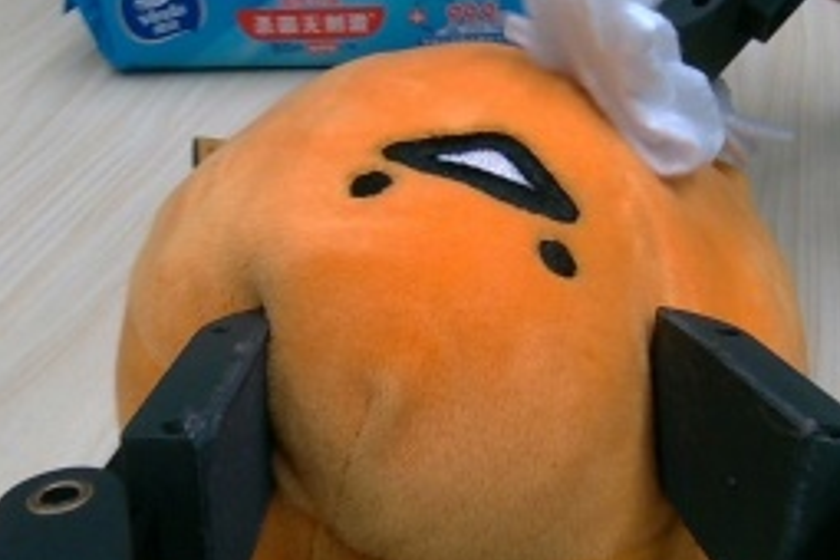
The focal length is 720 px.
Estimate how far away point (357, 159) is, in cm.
9.5
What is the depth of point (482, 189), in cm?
9.1
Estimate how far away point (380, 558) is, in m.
0.079
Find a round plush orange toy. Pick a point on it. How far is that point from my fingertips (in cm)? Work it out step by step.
Where the fingertips would meet: pixel (462, 360), depth ≈ 11.4 cm
Round plush orange toy: pixel (456, 242), depth ≈ 8.4 cm
Forward = object depth - fingertip depth = 8.4 - 11.4 = -3.0 cm
Right of the fingertips ≈ -0.3 cm
Down from the fingertips ≈ -1.6 cm
Total distance = √(forward² + right² + down²) = √((-3.0)² + (-0.3)² + (-1.6)²) = 3.4 cm
